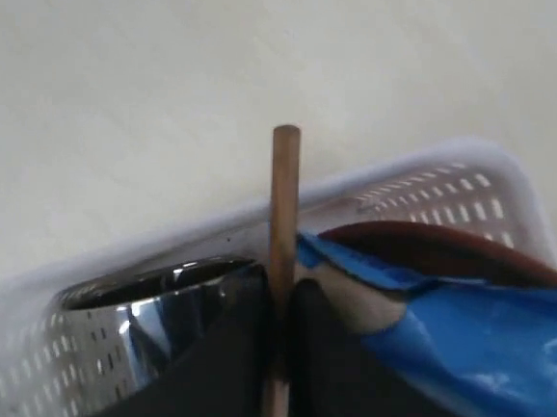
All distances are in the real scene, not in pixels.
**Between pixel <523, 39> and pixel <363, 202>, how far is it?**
120mm

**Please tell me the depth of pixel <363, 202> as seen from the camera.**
208mm

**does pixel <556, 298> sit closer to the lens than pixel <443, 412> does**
nope

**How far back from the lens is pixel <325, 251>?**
130mm

